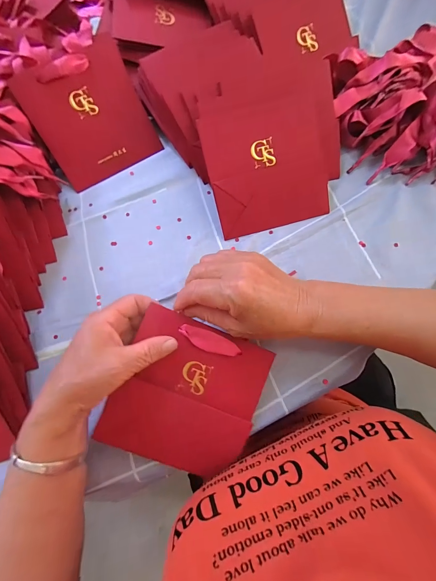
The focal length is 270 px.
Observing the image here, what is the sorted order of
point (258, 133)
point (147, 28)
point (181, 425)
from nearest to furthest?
point (181, 425) < point (258, 133) < point (147, 28)

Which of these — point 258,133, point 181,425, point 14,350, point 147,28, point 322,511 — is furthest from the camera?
point 147,28

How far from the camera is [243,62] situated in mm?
341

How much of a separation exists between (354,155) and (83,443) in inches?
18.36

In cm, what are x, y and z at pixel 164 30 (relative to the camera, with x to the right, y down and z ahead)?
(-7.6, -37.3, 38.3)

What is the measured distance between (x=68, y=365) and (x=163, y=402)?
0.304ft

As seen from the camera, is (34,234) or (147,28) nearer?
(34,234)

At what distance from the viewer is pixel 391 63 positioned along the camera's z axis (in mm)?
342

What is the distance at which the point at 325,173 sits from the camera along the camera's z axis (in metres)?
0.332

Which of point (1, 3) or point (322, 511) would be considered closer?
point (322, 511)

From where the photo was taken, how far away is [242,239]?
0.341m

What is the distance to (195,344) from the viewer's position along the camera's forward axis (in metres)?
0.258

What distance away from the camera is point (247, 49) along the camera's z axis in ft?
1.138

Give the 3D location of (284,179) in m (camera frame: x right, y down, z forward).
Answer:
(0.080, -0.135, 0.324)

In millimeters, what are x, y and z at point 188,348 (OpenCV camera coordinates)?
(-29, 56, 258)

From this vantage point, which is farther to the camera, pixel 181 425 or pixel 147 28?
pixel 147 28

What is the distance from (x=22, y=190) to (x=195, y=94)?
0.236 metres

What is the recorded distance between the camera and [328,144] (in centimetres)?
33.1

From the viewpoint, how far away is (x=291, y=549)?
0.590 feet

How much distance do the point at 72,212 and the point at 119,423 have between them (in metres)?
0.284

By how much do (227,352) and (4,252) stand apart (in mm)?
274

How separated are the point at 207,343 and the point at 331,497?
152 mm

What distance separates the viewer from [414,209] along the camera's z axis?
338 millimetres
